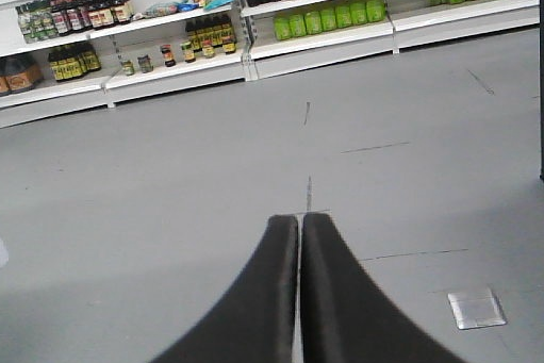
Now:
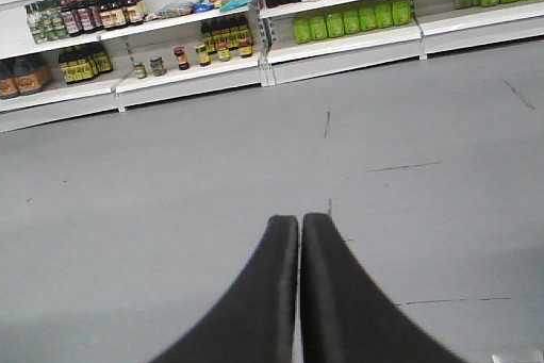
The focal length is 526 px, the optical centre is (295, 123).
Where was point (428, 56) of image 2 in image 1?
[400, 51]
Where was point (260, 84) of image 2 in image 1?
[243, 79]
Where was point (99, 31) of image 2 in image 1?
[88, 30]
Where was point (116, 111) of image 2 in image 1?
[106, 106]
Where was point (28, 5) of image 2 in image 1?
[18, 7]
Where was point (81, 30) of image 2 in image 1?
[70, 30]
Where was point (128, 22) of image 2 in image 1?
[116, 22]
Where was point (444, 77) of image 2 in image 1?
[414, 68]
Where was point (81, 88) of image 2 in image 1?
[71, 86]
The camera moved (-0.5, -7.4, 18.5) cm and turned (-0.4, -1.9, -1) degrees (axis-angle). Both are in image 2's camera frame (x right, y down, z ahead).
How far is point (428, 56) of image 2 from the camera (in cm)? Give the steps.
In image 1: (400, 51)
Lens distortion: small
With the camera's turn undone = (400, 51) rotated by (0.4, 1.9, 1) degrees = (420, 49)
Shift in x = 420 − 428 = -8 px, too small to triangulate
Estimated depth ≈ 302.7 cm
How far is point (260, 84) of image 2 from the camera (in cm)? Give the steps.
In image 1: (243, 79)
Lens distortion: small
With the camera's turn undone = (243, 79) rotated by (0.4, 1.9, 1) degrees = (261, 75)
Shift in y = 75 − 84 = -9 px, too small to triangulate
Estimated depth ≈ 317.7 cm
